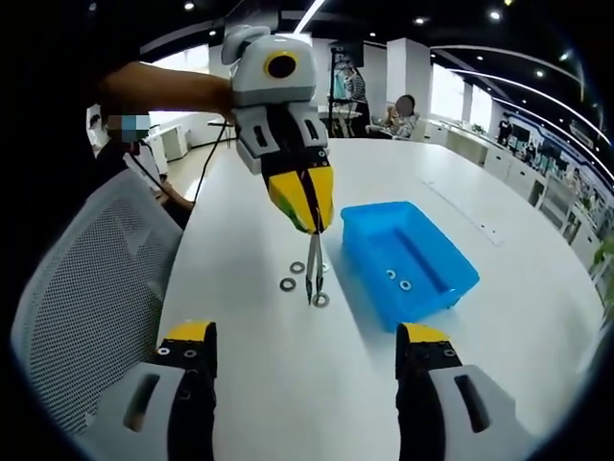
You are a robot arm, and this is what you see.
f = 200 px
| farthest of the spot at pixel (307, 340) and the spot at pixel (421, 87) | the spot at pixel (421, 87) |
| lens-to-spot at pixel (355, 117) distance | 2.13 m |
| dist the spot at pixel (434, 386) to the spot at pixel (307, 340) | 0.14 m |
